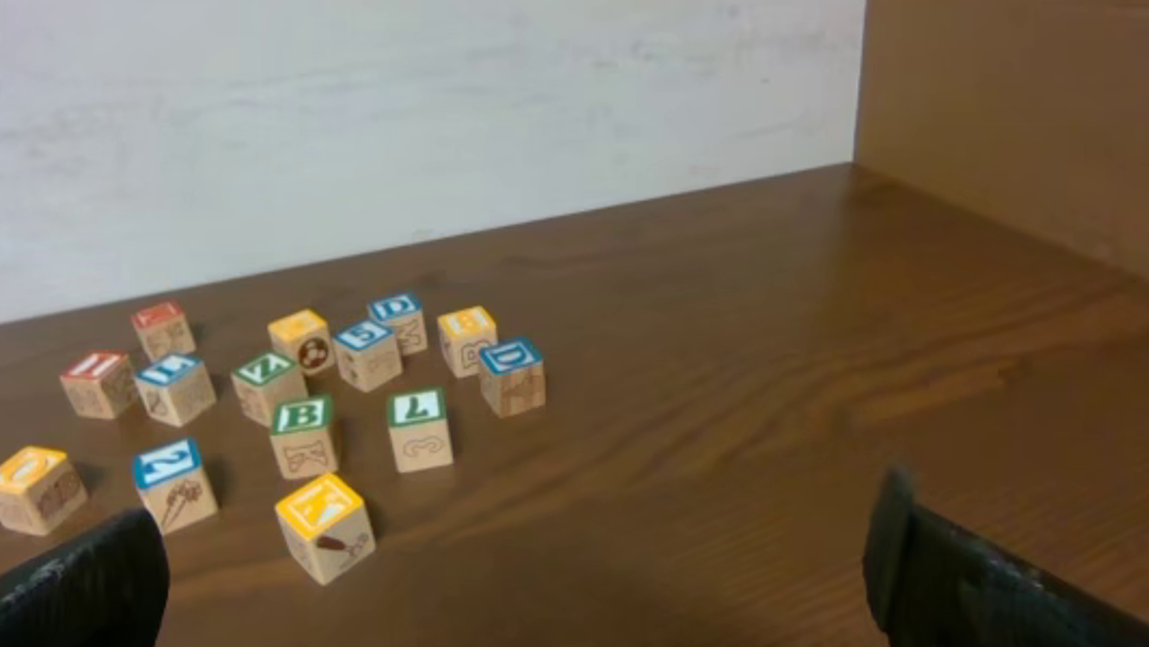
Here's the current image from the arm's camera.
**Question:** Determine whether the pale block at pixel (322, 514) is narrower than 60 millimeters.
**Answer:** yes

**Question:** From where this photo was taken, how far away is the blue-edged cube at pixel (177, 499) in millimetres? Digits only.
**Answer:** 337

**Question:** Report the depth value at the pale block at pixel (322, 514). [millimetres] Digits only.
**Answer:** 303

